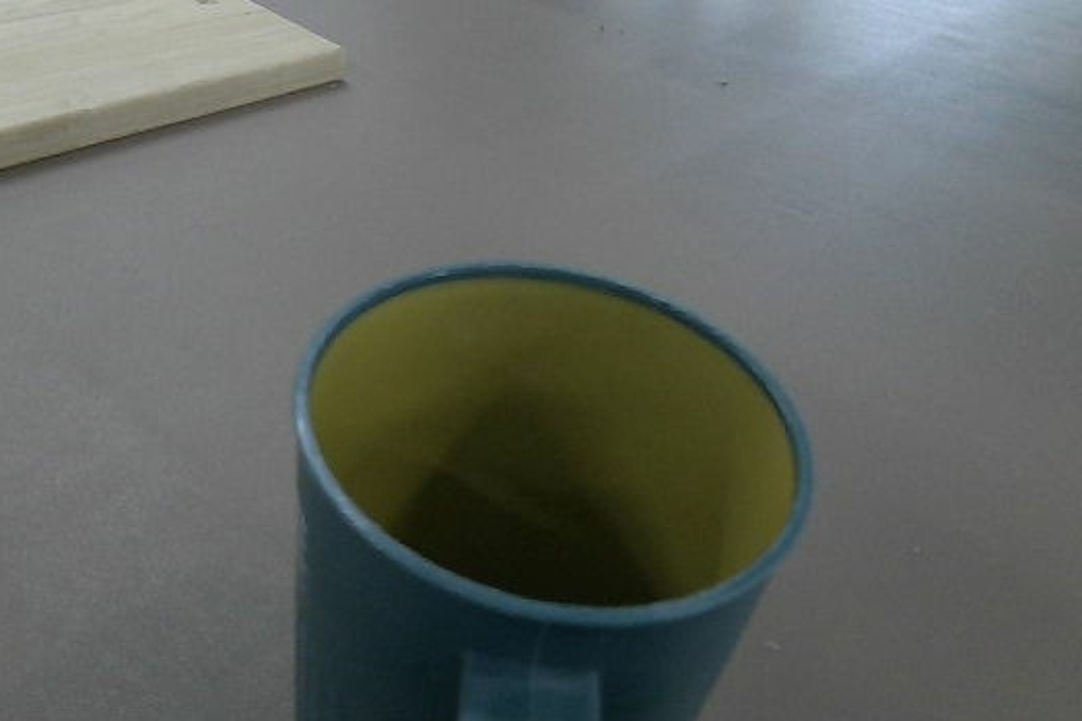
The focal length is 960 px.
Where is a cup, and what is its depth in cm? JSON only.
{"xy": [557, 478], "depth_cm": 20.7}
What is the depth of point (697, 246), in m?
0.39
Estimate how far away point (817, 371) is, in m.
0.33
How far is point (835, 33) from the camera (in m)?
0.65
